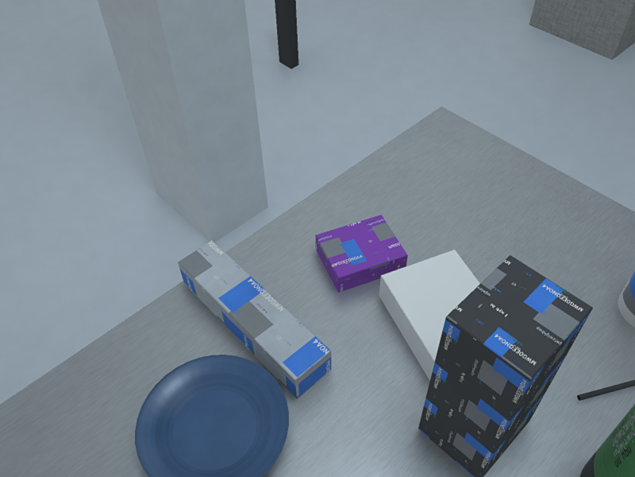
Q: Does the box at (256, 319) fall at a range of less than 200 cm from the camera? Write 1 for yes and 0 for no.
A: 1
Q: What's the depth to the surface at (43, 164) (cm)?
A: The depth is 223.5 cm.
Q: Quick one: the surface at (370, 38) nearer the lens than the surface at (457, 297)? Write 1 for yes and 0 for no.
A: 0
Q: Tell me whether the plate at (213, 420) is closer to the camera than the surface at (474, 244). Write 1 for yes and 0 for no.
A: 1
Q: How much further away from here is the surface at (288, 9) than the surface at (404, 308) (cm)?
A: It's 179.3 cm farther away.
